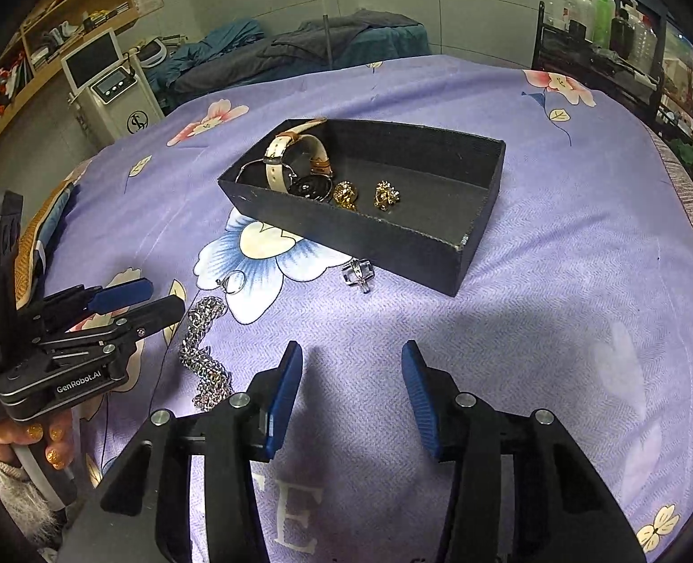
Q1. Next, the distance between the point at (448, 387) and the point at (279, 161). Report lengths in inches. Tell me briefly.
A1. ~6.4 in

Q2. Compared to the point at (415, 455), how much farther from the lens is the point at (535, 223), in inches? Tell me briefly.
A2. My estimate is 1.8 in.

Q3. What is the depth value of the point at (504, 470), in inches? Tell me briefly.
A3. Its depth is about 3.3 in.

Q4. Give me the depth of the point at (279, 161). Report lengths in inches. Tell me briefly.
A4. About 6.6 in.

